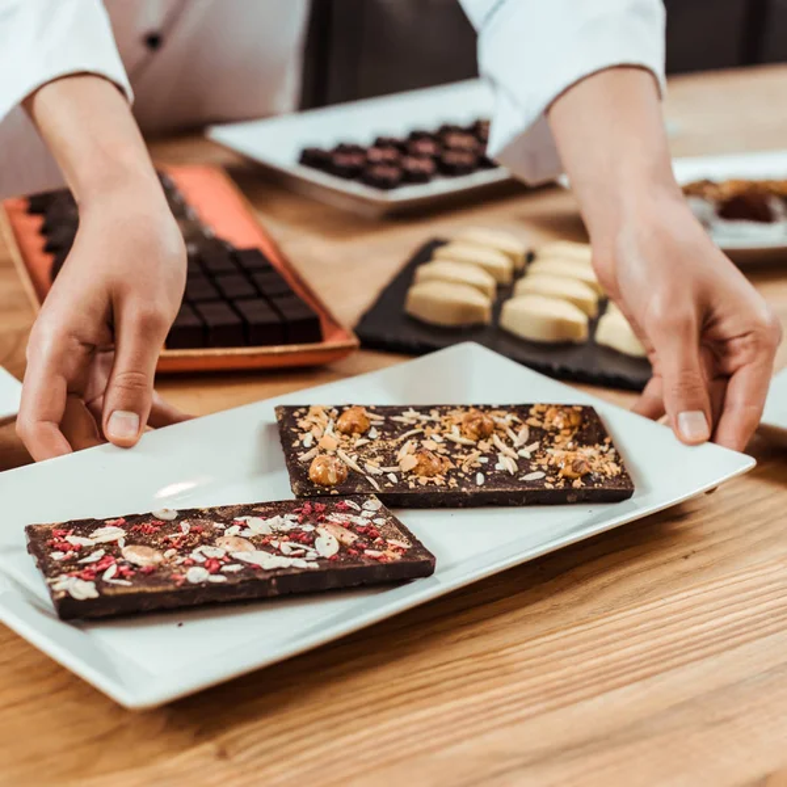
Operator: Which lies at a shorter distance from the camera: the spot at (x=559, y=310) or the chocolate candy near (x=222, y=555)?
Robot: The chocolate candy near (x=222, y=555).
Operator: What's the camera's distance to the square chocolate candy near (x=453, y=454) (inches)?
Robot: 29.8 in.
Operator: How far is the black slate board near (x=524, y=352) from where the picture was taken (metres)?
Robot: 0.926 m.
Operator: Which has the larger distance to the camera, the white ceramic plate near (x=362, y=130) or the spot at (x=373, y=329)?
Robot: The white ceramic plate near (x=362, y=130).
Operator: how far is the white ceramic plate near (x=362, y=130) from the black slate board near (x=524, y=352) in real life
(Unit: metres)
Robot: 0.399 m.
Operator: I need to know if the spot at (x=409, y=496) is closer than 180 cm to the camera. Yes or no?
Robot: Yes.
